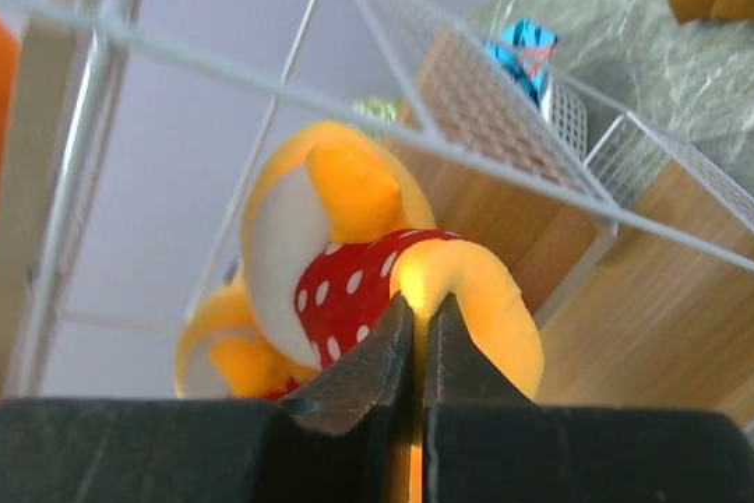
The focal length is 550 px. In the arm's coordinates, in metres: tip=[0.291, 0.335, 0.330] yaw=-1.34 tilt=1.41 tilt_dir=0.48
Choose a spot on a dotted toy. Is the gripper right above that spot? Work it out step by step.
Dotted toy: pixel (353, 291)
Spot straight below the gripper: (520, 324)
Offset right in the image ≈ -0.026 m
Offset up in the image ≈ 0.009 m
Image right, in the arm's axes = (cos(yaw), sin(yaw)) = (cos(-1.34), sin(-1.34)) = (0.229, -0.973)
Image up, in the arm's axes = (-sin(yaw), cos(yaw)) = (0.973, 0.229)
Move = offset right * image right + offset up * image up = -0.026 * (0.229, -0.973) + 0.009 * (0.973, 0.229) = (0.003, 0.027) m
Goal = tip + move = (0.291, 0.335) + (0.003, 0.027) = (0.294, 0.362) m
Length of the move = sqrt(0.003^2 + 0.027^2) = 0.027 m
Lined up (within 0.02 m)? 0.027 >= 0.02, so no
